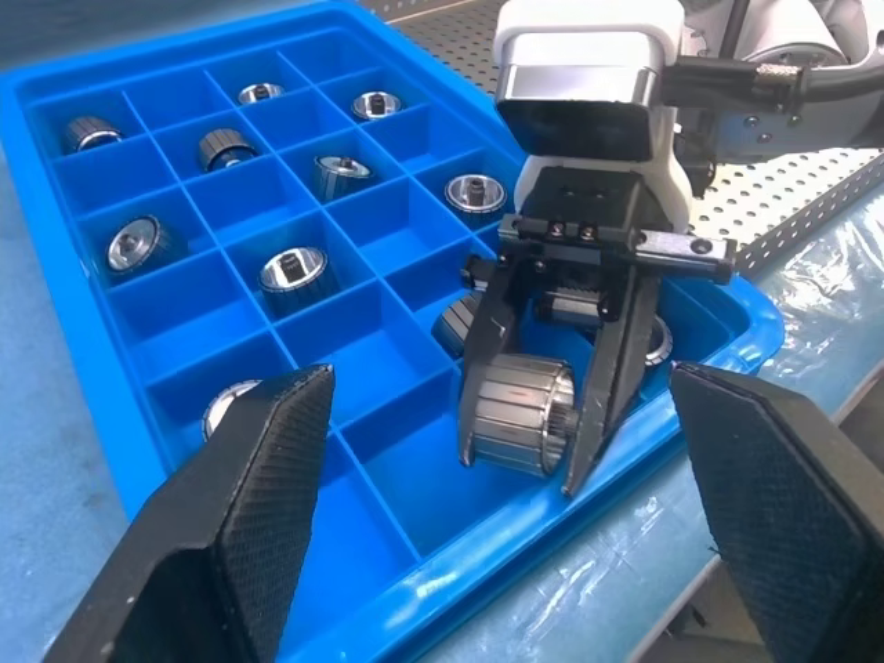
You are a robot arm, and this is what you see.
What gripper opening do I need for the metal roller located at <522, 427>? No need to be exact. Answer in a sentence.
A gripper closing on the metal roller located at <522, 427> needs an opening of about 0.03 m.
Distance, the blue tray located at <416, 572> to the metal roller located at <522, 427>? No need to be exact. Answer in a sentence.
The 3D distance between the blue tray located at <416, 572> and the metal roller located at <522, 427> comes to 0.05 m.
